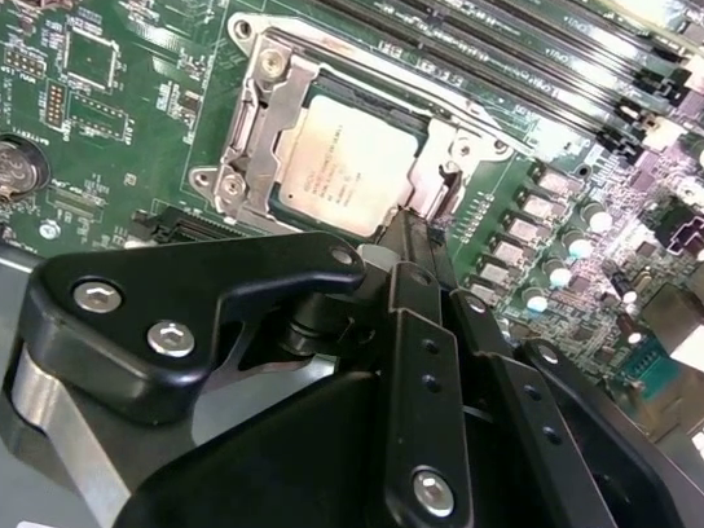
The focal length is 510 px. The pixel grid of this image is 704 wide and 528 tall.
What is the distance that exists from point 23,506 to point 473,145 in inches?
6.89

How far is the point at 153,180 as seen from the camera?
196 millimetres

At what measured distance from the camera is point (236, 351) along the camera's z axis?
9.6 cm

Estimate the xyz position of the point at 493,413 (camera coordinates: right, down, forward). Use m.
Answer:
(0.025, 0.026, 0.089)

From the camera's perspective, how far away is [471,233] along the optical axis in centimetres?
19.6

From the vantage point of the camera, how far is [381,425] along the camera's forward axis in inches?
2.87

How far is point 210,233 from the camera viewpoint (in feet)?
0.665

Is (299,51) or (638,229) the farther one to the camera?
(638,229)

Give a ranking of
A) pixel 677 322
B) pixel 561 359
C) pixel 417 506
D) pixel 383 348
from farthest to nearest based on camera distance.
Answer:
pixel 677 322, pixel 561 359, pixel 383 348, pixel 417 506

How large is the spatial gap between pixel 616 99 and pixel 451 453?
0.472ft

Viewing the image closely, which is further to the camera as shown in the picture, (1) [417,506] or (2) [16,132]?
(2) [16,132]

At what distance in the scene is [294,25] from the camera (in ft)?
0.535

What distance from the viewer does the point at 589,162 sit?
7.03 inches

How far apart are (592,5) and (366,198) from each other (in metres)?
0.093

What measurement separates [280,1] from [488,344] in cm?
12.3

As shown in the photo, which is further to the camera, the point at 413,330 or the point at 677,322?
the point at 677,322

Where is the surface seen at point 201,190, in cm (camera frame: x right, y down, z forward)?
(-5.6, -2.7, 19.5)

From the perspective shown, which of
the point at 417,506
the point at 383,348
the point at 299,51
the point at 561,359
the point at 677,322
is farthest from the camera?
the point at 677,322

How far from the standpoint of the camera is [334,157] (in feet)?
0.582

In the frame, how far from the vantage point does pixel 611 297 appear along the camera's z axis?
205mm

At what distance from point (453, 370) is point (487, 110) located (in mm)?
113

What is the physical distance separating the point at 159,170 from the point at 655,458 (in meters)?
0.178

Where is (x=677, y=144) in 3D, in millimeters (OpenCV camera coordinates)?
(113, -42, 172)
